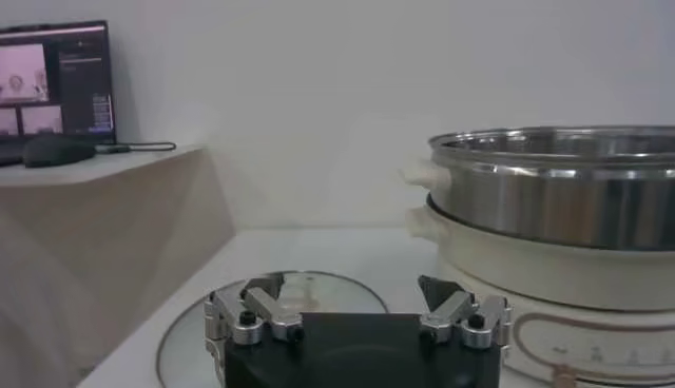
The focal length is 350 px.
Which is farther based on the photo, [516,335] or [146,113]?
[146,113]

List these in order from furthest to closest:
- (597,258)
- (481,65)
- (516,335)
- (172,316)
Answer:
(481,65) > (172,316) > (516,335) > (597,258)

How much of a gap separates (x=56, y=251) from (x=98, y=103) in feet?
1.408

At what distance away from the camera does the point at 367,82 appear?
712 mm

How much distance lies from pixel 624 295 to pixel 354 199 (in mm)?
529

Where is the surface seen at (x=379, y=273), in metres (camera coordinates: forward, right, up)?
(0.537, 0.064, -0.114)

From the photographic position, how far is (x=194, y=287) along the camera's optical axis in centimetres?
56.0

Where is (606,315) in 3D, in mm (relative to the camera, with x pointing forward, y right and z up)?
(272, 213, -91)

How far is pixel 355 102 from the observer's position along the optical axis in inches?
28.42

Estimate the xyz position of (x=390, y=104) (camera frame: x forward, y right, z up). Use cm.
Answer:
(71.2, 10.9, 19.4)

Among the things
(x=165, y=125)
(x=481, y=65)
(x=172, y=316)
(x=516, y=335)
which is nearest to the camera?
(x=516, y=335)

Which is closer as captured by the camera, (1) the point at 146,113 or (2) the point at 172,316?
(2) the point at 172,316

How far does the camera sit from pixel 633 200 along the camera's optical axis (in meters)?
0.251

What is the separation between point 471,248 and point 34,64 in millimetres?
1018

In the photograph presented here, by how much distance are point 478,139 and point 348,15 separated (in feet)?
1.280

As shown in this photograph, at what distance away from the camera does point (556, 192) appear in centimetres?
27.2

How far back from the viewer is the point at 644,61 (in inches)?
24.95

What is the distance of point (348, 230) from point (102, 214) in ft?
2.076

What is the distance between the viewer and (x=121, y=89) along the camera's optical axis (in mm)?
805

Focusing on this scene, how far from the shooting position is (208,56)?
75.7 centimetres

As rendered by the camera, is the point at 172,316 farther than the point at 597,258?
Yes

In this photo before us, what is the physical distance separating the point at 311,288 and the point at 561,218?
1.093 ft

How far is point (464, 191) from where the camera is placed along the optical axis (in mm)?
331
